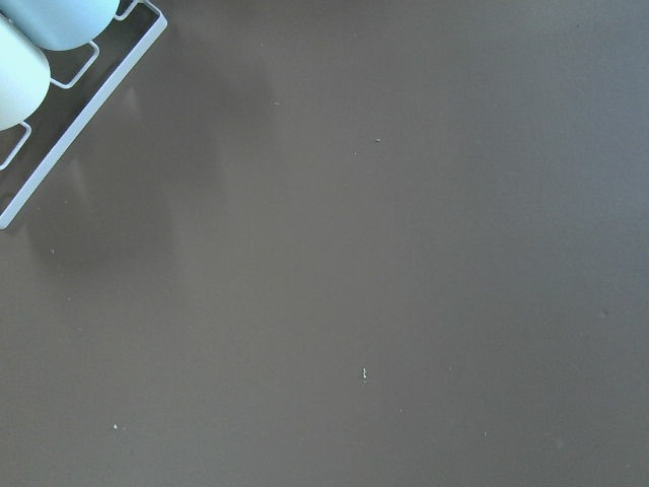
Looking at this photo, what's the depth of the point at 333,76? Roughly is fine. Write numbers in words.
Four hundred one millimetres.
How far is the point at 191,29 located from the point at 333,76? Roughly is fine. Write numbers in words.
One hundred twenty-nine millimetres.
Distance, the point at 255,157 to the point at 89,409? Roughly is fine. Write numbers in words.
Two hundred fifty millimetres.
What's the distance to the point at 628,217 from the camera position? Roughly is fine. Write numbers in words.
Three hundred eighty-nine millimetres.
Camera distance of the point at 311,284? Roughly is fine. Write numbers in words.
Three hundred ninety-one millimetres.
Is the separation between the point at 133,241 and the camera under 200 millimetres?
No.
